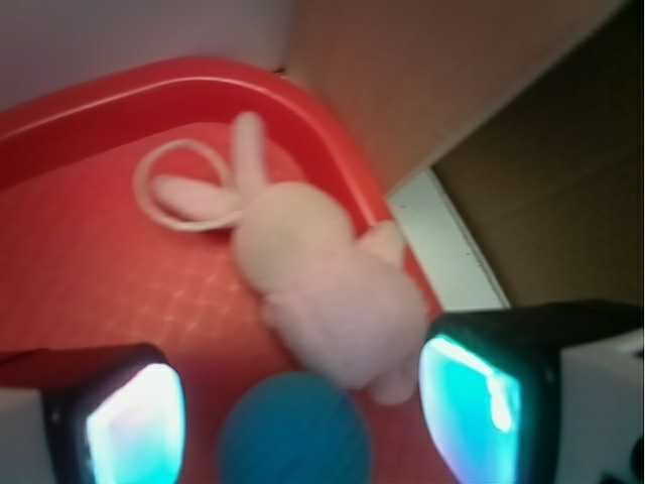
Input: quick q: the spot at (96, 195) farther from cam than the pale pink bunny at (329, 287)?
Output: yes
Input: Let me check the distance from the pale pink bunny at (329, 287) to the spot at (471, 26).
Output: 67mm
Input: Can you measure the spot at (96, 195) to the spot at (152, 286)?
Output: 36mm
Input: Depth-wise, which is further back, the spot at (78, 305) or the spot at (471, 26)?
Output: the spot at (78, 305)
Input: I'd like the distance from the camera to the spot at (76, 284).
Output: 100mm
Input: How far apart, point to point, are the spot at (78, 305) and the spot at (76, 284)?
Output: 6mm
Input: So how far away from us is the spot at (51, 129) in this picture?
Output: 98mm
